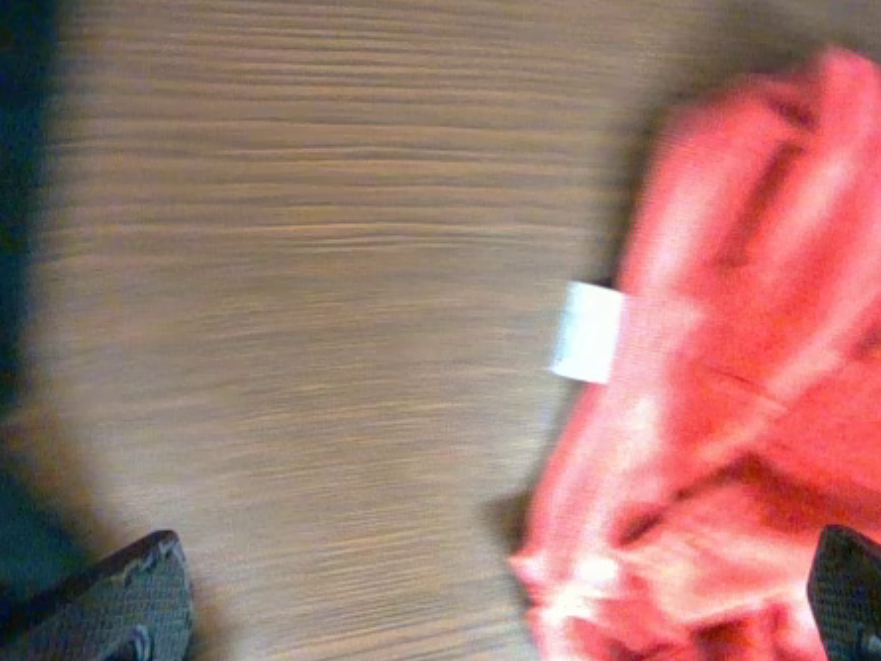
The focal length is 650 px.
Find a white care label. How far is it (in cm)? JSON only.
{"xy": [592, 303], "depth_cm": 22.7}
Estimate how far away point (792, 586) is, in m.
0.24
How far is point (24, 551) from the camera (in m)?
0.19
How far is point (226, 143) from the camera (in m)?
0.18
